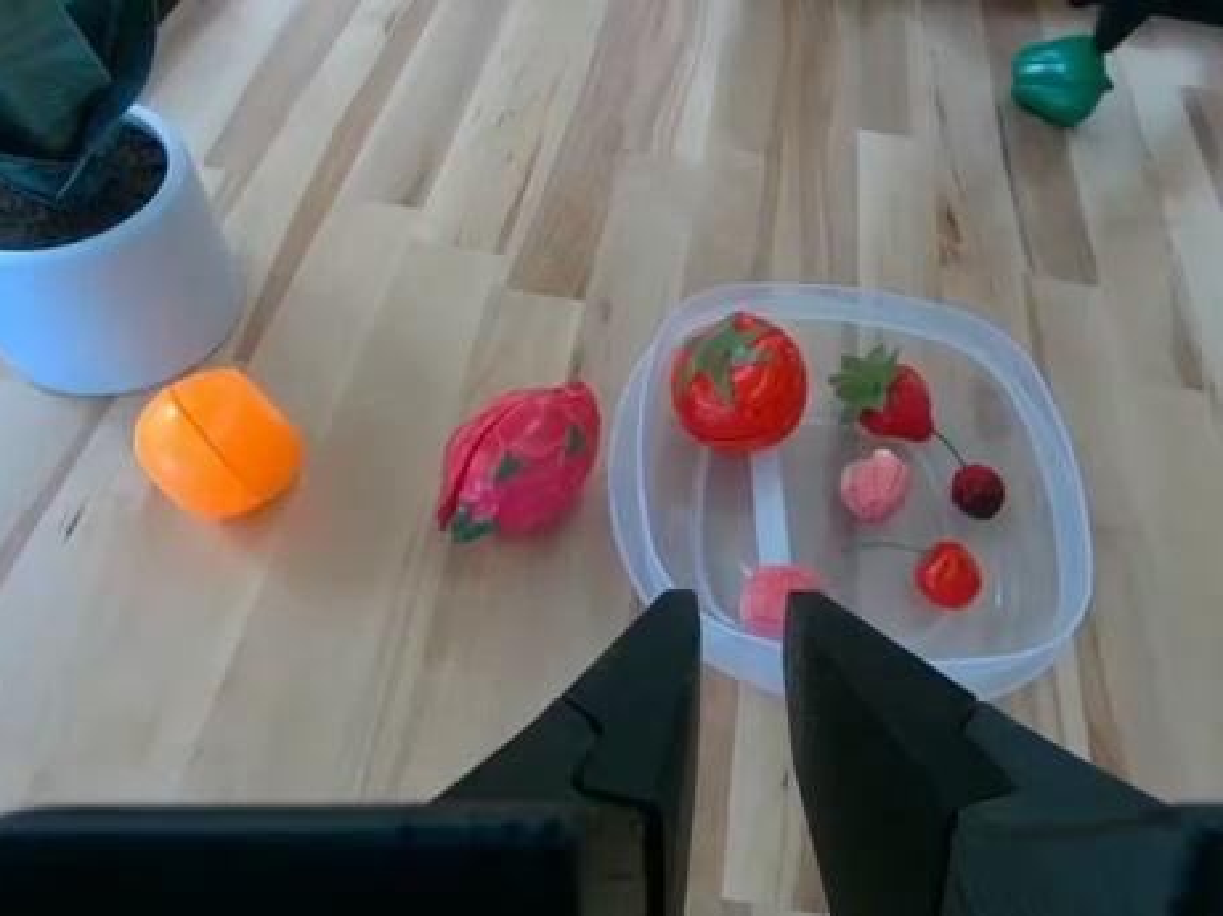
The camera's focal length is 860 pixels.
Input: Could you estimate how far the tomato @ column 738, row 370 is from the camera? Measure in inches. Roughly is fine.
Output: approx. 13 in
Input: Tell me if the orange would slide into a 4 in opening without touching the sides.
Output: yes
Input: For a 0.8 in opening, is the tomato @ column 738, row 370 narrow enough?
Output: no
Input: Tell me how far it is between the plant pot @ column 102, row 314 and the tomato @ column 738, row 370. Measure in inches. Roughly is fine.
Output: approx. 10 in
